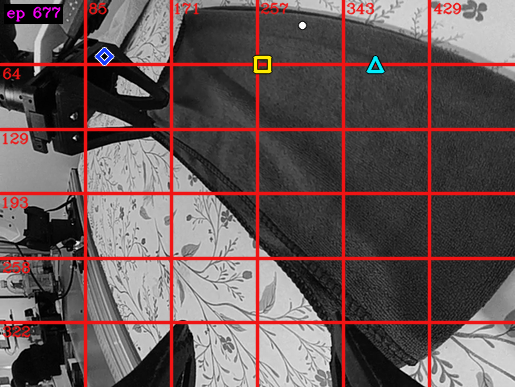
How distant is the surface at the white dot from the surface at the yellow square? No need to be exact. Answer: About 41 millimetres apart.
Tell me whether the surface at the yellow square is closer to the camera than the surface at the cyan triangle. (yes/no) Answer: No
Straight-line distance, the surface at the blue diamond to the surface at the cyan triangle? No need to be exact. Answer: Estimated: 208 millimetres.
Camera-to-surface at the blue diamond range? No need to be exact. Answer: Estimated at 189 millimetres.
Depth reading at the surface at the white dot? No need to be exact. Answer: Estimated at 158 millimetres.
